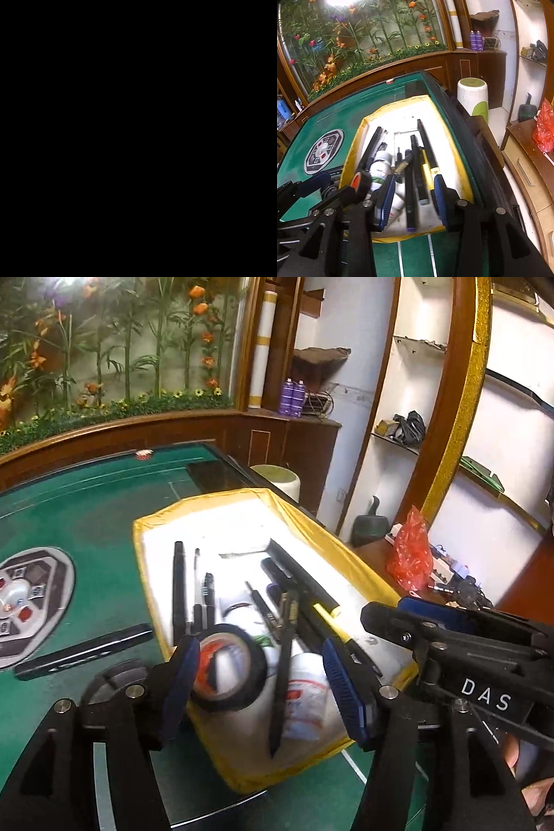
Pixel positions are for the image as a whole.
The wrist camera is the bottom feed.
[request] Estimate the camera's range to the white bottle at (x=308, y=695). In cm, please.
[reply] 15.1 centimeters
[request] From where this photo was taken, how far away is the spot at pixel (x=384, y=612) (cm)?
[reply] 13.6 centimeters
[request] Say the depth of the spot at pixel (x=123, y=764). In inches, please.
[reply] 1.5 inches
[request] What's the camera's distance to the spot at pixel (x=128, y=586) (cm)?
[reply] 24.2 centimeters
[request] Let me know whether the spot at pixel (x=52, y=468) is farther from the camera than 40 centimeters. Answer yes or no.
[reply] Yes
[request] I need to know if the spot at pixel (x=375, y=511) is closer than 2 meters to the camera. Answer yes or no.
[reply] Yes
